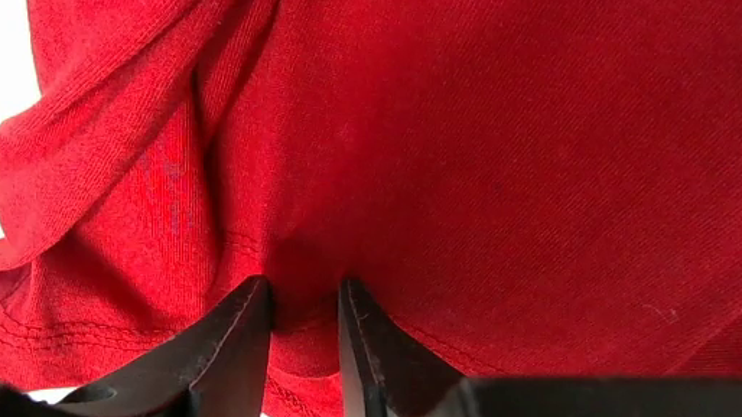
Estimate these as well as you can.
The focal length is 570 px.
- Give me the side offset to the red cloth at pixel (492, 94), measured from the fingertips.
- 36 millimeters to the right
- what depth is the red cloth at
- 102 millimeters
